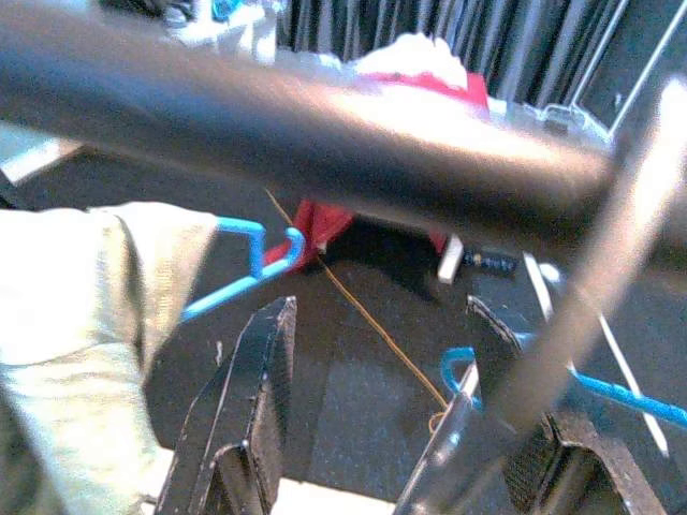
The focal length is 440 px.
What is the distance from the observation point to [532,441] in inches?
2.88

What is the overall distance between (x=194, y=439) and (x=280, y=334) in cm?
2.8

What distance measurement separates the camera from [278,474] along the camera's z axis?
7.9 cm

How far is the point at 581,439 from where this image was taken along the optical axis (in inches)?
2.64

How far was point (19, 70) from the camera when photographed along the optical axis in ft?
0.246

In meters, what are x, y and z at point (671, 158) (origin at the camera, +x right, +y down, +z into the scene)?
(0.049, -0.014, 0.064)

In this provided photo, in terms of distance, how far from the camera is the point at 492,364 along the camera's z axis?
0.095 meters

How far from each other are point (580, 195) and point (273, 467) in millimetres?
70

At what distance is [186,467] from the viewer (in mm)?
65

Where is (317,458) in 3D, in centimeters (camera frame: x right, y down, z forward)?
(-5.5, 45.1, 94.3)

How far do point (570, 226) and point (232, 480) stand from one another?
0.068 meters

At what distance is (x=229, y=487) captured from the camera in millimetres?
68

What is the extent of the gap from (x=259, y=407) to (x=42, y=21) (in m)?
0.076

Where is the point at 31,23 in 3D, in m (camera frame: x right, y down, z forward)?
(-0.054, -0.039, 0.075)

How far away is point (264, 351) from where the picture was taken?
3.27 inches

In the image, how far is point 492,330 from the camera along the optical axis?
96 millimetres

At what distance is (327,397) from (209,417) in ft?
3.466
